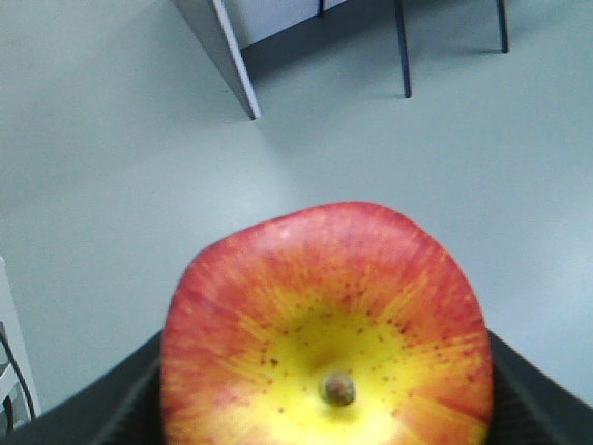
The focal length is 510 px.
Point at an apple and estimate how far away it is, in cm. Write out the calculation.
Location: (327, 364)
Endpoints: (162, 349), (488, 349)
Span in the image = 488 - 162 = 326 px
Actual span ~ 6.3 cm
Depth = focal length * actual span / span in the image = 510 * 6.3 / 326 = 9.9 cm
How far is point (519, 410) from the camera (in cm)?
9.0
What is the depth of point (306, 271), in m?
0.099
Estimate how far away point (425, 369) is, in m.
0.099
